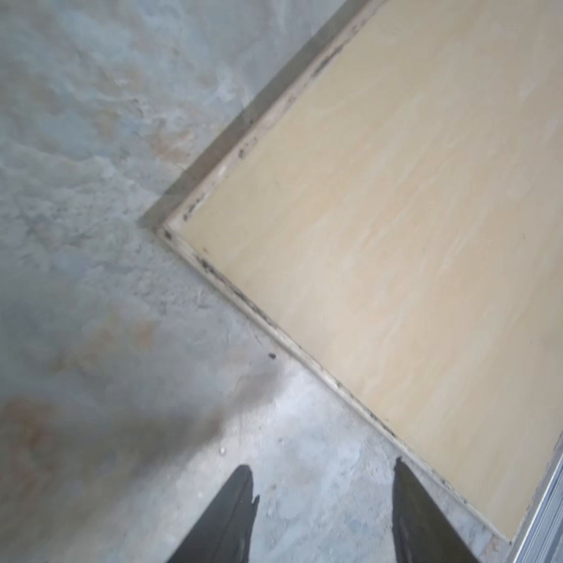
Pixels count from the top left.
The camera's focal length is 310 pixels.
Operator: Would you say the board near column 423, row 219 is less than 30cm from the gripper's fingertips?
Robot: Yes.
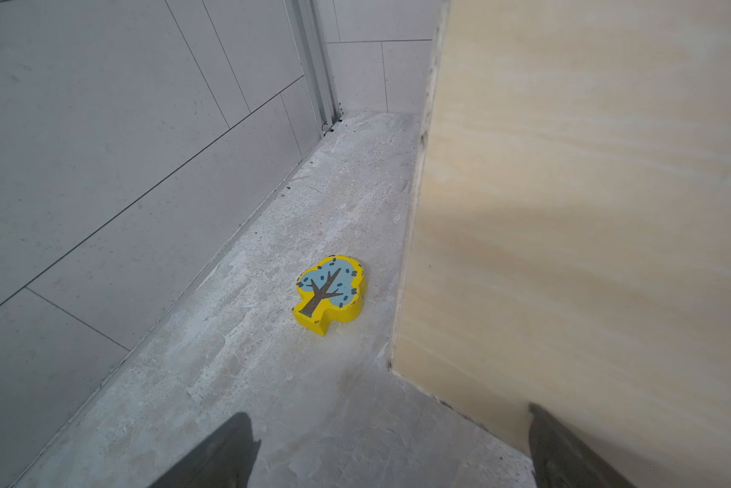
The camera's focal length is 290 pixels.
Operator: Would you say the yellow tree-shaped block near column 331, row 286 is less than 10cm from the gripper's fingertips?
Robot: No.
